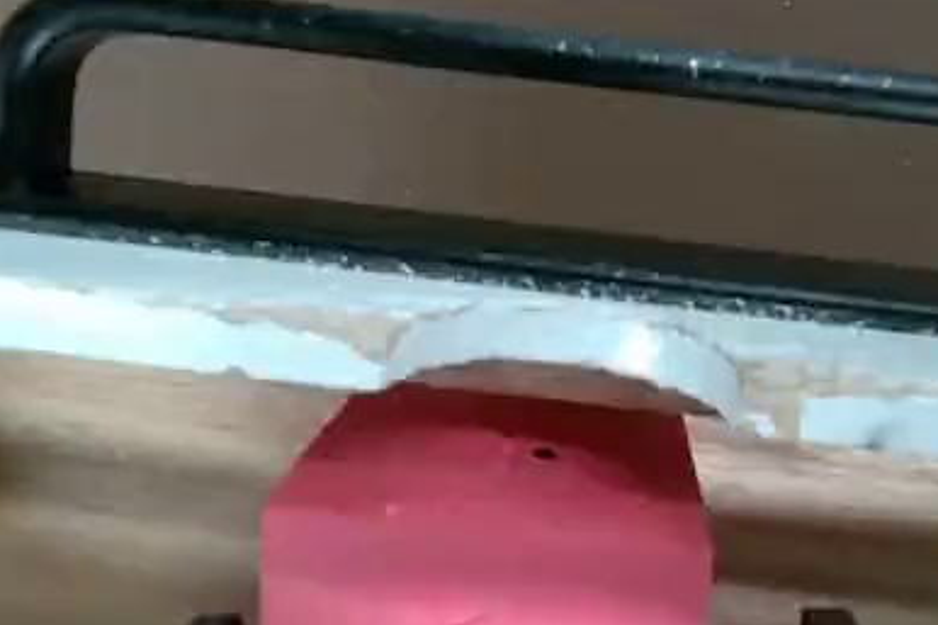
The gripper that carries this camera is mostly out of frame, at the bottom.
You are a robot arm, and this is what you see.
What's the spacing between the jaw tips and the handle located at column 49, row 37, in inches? ~4.5 inches
